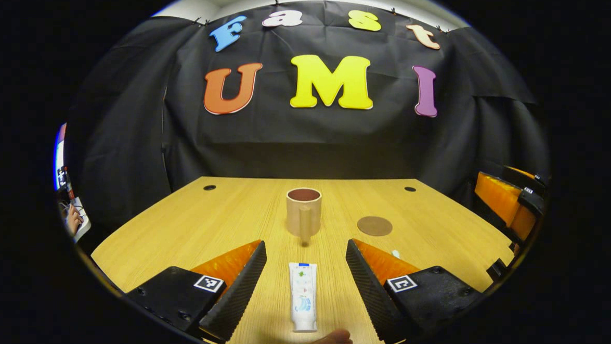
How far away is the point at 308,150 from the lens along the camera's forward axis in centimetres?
65.4

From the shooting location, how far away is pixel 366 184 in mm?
625

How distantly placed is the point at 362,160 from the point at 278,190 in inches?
14.51

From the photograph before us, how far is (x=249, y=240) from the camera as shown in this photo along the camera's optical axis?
298 mm

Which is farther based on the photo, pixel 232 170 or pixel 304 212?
pixel 232 170

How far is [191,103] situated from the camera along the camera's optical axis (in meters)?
0.578

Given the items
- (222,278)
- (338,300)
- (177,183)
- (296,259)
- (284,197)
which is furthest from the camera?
(177,183)

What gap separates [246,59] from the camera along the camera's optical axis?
0.542 metres

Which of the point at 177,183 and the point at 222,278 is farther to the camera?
the point at 177,183

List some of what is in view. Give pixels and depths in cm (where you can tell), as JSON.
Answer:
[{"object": "cup", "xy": [303, 211], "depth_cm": 28.5}, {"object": "coaster", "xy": [374, 226], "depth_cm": 34.6}, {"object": "toothpaste", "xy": [302, 296]}, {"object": "desk", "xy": [212, 219], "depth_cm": 35.5}]

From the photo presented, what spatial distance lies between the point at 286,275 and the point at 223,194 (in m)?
0.391

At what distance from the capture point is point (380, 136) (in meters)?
0.626

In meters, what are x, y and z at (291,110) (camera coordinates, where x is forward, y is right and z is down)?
(0.611, -0.056, -0.276)

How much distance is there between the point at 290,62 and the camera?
1.801 feet

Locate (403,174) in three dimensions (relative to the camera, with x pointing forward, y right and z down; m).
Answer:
(0.681, 0.456, 0.008)

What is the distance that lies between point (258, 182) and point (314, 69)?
56.6 cm

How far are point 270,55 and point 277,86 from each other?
0.186m

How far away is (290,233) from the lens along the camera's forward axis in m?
0.329
